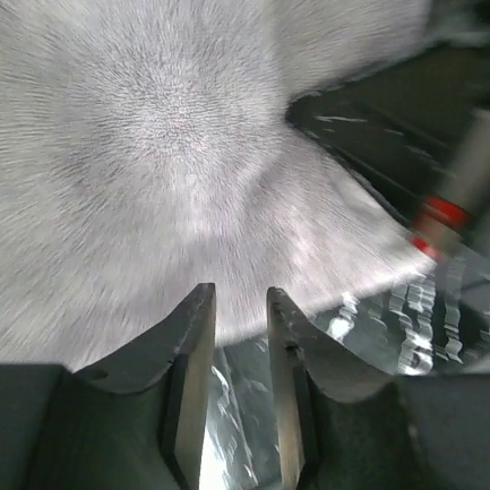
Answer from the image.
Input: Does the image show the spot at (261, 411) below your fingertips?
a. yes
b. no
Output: a
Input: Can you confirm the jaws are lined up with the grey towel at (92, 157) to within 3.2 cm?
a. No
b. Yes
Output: a
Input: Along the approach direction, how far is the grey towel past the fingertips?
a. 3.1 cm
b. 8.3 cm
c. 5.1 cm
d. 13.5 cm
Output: c
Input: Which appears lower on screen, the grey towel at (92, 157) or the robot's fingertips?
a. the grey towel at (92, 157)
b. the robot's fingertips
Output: b
